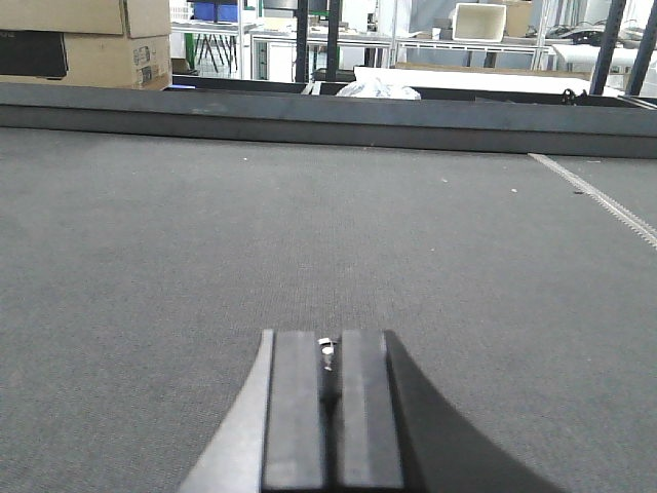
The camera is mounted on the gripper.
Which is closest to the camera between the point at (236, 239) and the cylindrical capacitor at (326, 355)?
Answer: the cylindrical capacitor at (326, 355)
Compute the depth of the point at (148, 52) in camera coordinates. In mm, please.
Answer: 983 mm
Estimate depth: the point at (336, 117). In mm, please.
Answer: 882 mm
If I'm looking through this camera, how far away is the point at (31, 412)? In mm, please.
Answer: 309 mm
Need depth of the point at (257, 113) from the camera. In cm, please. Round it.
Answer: 88 cm
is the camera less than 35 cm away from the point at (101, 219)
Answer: nope
